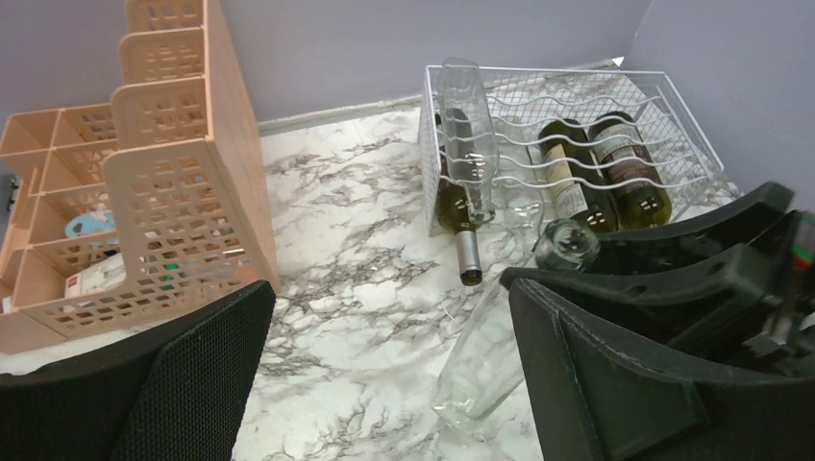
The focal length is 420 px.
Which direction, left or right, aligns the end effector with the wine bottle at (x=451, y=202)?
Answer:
With respect to the fingers, the wine bottle at (x=451, y=202) is located on the right.
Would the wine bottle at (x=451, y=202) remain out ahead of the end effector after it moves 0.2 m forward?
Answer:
yes
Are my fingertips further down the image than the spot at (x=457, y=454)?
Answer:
No.
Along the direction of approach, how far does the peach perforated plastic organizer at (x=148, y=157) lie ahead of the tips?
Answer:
Along the gripper's pointing direction, the peach perforated plastic organizer lies ahead of the fingertips by 0.175 m.
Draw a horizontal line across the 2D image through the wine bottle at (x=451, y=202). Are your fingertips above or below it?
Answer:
In the 2D image, the fingertips are below the wine bottle at (x=451, y=202).
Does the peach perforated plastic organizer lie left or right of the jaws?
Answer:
The side of the gripper that the peach perforated plastic organizer is on is the left.
